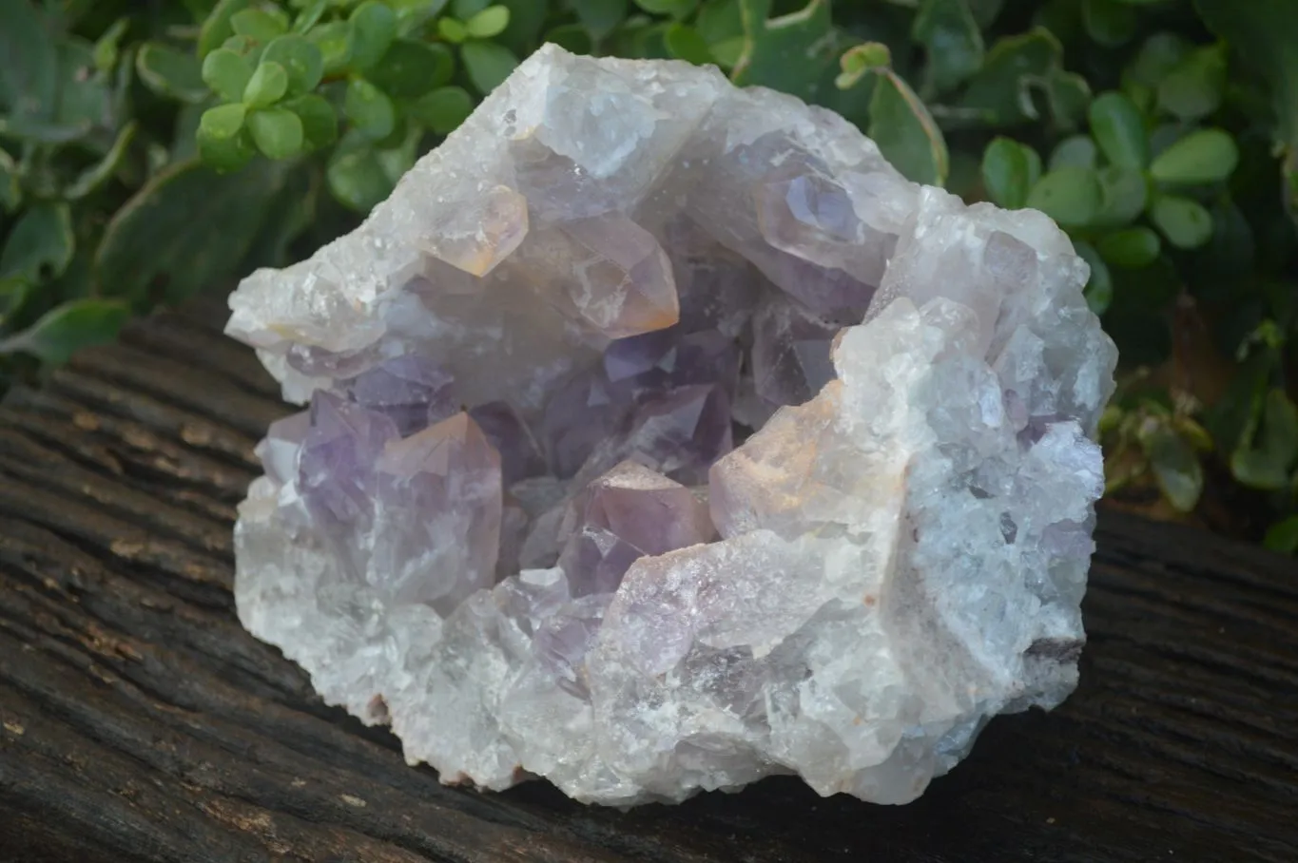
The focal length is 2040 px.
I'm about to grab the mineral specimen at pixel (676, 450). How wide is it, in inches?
5.7 in.
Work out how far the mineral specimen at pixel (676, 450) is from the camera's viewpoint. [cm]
38.2 cm.
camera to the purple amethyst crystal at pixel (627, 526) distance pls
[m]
0.359 m.
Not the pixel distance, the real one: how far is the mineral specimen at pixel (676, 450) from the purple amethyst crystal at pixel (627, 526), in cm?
2.7 cm.
